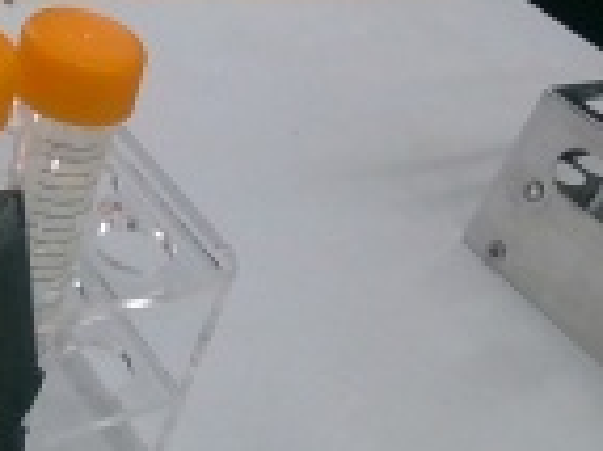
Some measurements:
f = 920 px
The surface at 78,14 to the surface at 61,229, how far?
3.8 centimeters
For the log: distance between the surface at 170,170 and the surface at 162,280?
16.6 centimeters
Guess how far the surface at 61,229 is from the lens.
16.4 centimeters
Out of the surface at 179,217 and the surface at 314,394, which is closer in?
the surface at 179,217
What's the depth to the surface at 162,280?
18.9 centimeters
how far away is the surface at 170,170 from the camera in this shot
35.0 centimeters
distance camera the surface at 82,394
20.9 centimeters
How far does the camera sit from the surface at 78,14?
15.3 centimeters
